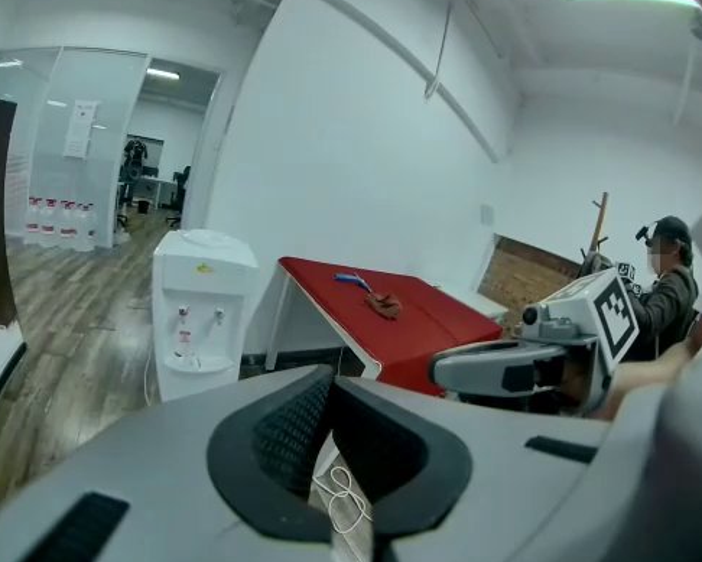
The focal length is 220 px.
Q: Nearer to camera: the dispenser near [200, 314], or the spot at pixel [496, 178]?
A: The dispenser near [200, 314].
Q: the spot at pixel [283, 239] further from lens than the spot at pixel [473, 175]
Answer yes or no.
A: No.
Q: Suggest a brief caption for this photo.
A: Gripper's view of a red-topped table
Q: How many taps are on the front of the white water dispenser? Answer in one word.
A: Two
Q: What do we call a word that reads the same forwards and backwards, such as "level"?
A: A word that reads the same in both directions is called a palindrome.
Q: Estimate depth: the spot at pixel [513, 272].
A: 2.06 m.
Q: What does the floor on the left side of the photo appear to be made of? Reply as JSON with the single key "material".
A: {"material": "wood"}
